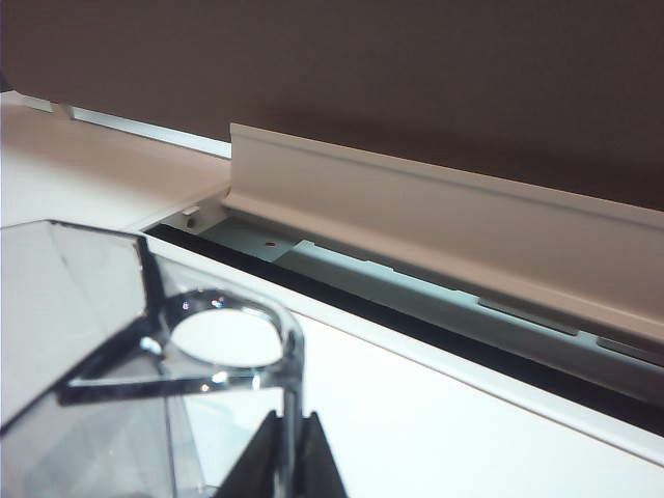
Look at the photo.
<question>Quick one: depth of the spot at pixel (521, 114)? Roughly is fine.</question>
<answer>Approx. 29 centimeters.</answer>
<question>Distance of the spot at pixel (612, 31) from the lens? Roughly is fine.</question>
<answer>Approx. 24 centimeters.</answer>
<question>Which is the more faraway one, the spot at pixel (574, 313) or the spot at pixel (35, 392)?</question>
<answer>The spot at pixel (574, 313).</answer>
